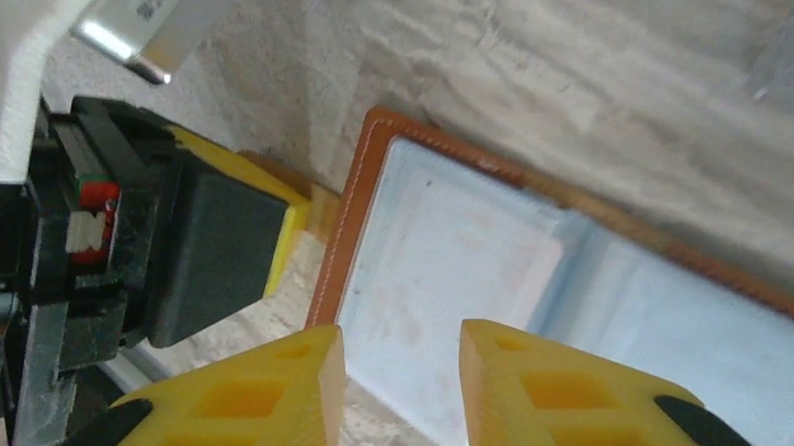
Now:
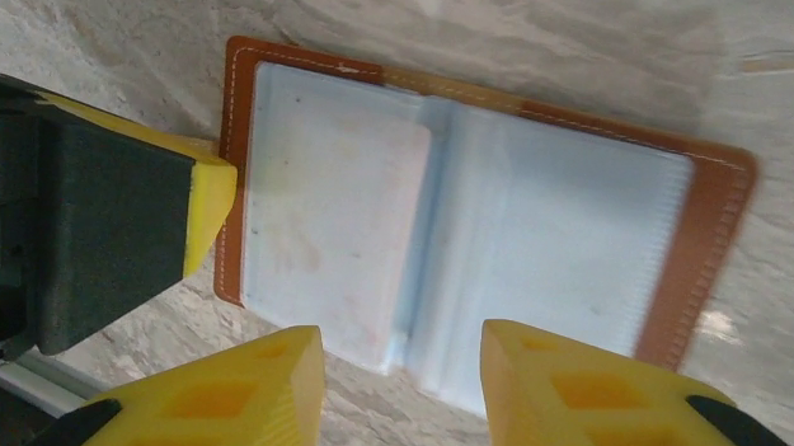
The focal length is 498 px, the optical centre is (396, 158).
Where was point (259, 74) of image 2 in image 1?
[393, 148]
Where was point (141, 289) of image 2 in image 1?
moved
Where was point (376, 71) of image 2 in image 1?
[517, 174]
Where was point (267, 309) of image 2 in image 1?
[356, 368]
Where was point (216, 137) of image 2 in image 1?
[339, 194]
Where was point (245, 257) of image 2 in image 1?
[343, 310]
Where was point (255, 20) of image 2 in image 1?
[401, 94]
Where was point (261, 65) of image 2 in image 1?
[397, 140]
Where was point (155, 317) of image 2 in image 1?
[242, 337]
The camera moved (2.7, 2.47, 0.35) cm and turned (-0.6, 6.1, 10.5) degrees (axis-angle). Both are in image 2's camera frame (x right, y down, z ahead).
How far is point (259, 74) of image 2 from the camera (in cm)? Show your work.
In image 1: (393, 148)
Lens distortion: small
With the camera's turn undone = (393, 148) rotated by (0.6, -6.1, -10.5) degrees = (338, 148)
Shift in x = 338 − 259 = 79 px
Pixels from centre = 338 − 396 = -58 px
Depth = (focal length × move right − pixels from centre × move ahead) / shift = (498 × 2.7 − (-58) × 0.35) / 79 = (1344.6 − (-20.3)) / 79 = 1364.9 / 79 = 17.3 cm
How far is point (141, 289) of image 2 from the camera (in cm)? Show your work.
In image 1: it moved, so can't triangulate
Depth ≈ 13.3 cm
